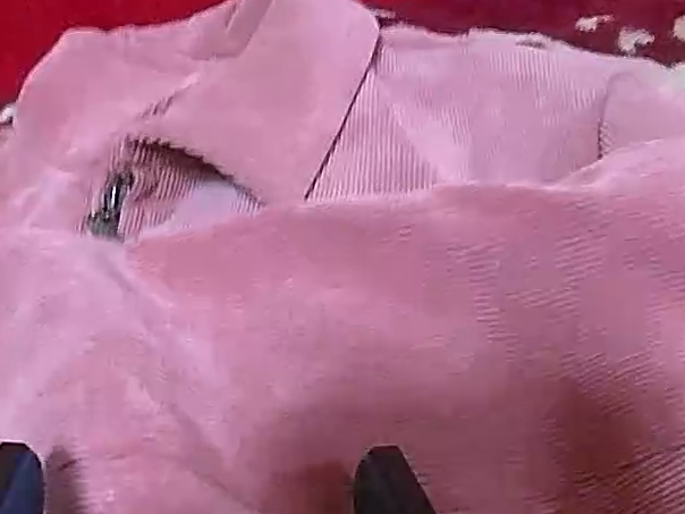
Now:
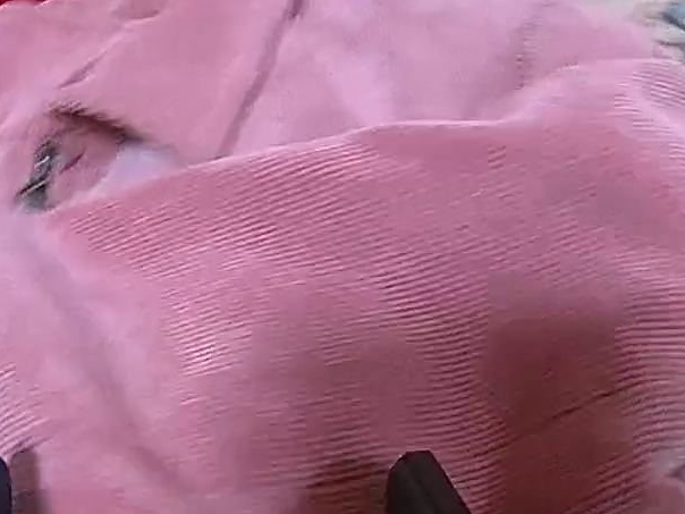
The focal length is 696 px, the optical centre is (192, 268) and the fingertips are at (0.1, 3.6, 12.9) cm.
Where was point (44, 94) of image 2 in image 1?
[119, 124]
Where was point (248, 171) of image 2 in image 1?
[333, 217]
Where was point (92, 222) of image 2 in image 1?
[173, 254]
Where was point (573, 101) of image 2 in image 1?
[644, 173]
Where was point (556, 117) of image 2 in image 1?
[628, 188]
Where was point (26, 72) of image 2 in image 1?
[96, 100]
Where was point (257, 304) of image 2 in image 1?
[335, 343]
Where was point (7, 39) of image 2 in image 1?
[76, 65]
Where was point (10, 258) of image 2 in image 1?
[85, 283]
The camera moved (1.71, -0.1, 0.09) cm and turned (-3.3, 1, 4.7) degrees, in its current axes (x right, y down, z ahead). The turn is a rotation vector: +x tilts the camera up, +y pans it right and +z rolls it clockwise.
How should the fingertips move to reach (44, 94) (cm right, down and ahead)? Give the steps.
Match in image 1: (119, 124)
Lens distortion: too large to triangulate
Depth by eye ≈ 26.2 cm
Right of the camera ≈ -5.8 cm
Down from the camera ≈ -6.8 cm
Offset = (right, down, depth) − fingertips = (-5.8, -6.8, 26.2) − (0.1, 3.6, 12.9) = (-5.9, -10.4, 13.3) cm
Between the fingers? no
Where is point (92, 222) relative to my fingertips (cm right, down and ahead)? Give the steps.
Match in image 1: (173, 254)
Lens distortion: small
Corrected for the turn = (173, 254) rotated by (3.3, -1, -4.7) degrees = (158, 216)
Parallax in x = 158 − 92 = 66 px
Pixels from centre = 158 − 192 = -34 px
Depth = (focal length × move right − pixels from centre × move ahead) ÷ parallax = (696 × 1.71 − (-34) × 0.09) ÷ 66 = (1190.16 − (-3.06)) ÷ 66 = 1193.22 ÷ 66 = 18.1 cm
Right of the camera = (x − centre x) × depth ÷ focal length = (92 − 192) × 18.1 ÷ 696 = -2.6 cm
Down from the camera = (y − centre y) × depth ÷ focal length = (222 − 268) × 18.1 ÷ 696 = -1.2 cm
Offset = (right, down, depth) − fingertips = (-2.6, -1.2, 18.1) − (0.1, 3.6, 12.9) = (-2.7, -4.8, 5.2) cm
Between the fingers? no
